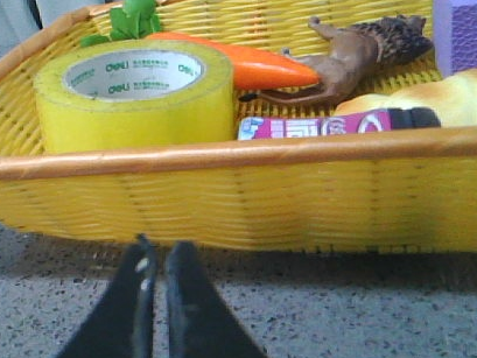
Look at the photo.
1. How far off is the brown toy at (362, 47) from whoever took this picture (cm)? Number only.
36.8
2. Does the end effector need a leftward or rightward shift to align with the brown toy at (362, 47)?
right
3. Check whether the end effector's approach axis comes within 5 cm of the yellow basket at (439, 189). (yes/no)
no
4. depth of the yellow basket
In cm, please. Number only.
18.9
